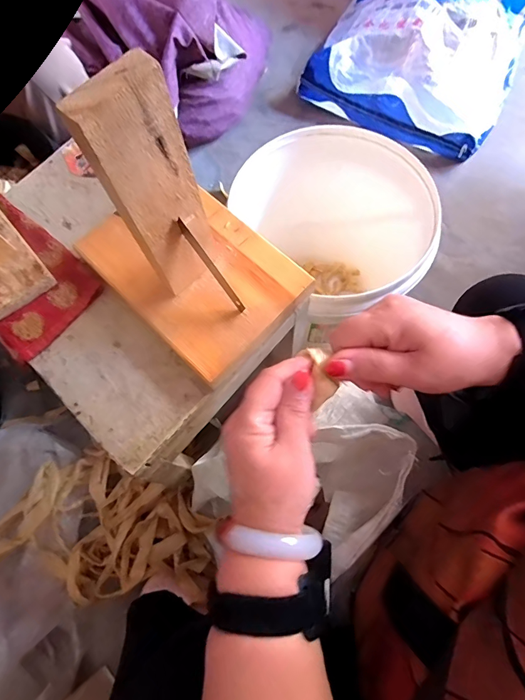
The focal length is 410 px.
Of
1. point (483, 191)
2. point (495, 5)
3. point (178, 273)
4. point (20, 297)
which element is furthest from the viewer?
point (495, 5)

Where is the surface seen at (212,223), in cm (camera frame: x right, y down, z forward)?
(-5.1, -12.9, 41.5)

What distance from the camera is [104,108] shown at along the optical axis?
21.5 centimetres

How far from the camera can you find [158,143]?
255 mm

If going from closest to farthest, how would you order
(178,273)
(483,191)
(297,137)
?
(178,273), (297,137), (483,191)

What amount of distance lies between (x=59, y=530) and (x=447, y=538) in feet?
2.270

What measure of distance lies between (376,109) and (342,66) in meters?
0.135

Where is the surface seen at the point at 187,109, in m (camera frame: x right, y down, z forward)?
(-0.174, -0.559, 0.949)

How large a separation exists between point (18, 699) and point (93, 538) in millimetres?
226

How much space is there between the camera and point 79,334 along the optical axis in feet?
1.355

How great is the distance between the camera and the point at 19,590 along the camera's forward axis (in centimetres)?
67.6

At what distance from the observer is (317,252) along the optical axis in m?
0.887

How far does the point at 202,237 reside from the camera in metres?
0.358

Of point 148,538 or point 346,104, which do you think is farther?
point 346,104

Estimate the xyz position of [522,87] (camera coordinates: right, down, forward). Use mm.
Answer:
(681, -686, 1068)

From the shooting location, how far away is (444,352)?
10.17 inches

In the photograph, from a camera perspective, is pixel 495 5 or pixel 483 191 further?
pixel 495 5

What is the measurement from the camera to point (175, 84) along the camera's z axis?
89.4cm

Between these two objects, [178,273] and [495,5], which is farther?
[495,5]

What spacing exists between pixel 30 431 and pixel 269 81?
104.0 cm

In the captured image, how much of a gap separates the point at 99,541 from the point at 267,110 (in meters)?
1.102

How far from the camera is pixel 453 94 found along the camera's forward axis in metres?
0.972

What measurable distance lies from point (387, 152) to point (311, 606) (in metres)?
0.591
